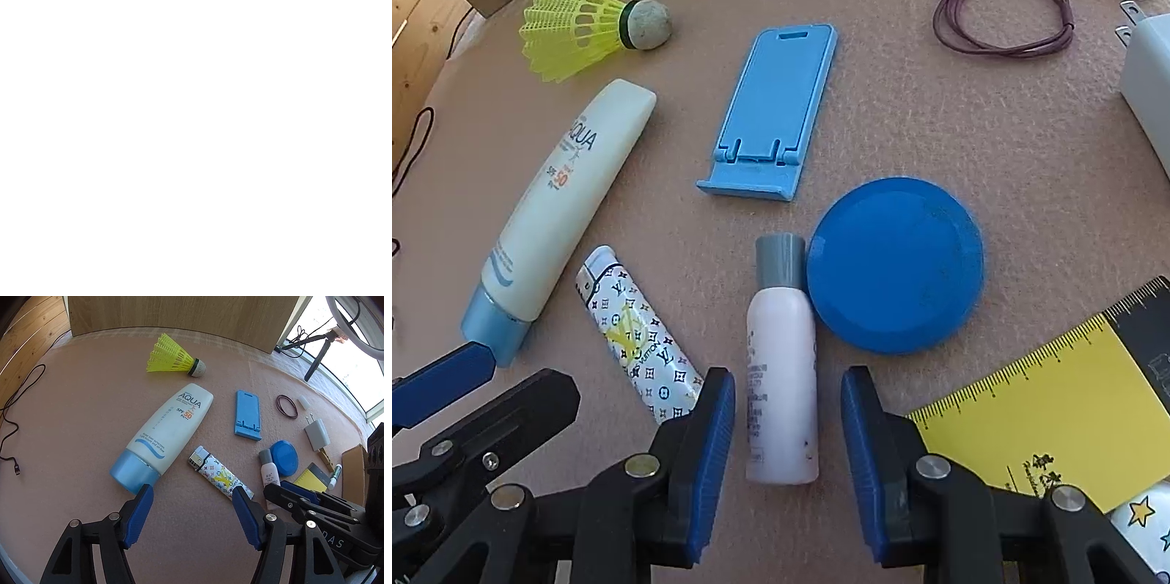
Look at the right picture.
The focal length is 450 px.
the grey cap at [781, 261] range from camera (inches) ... 5.2
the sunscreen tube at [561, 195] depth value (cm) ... 17.3
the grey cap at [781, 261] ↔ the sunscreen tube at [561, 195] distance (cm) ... 10.6
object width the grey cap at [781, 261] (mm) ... 14
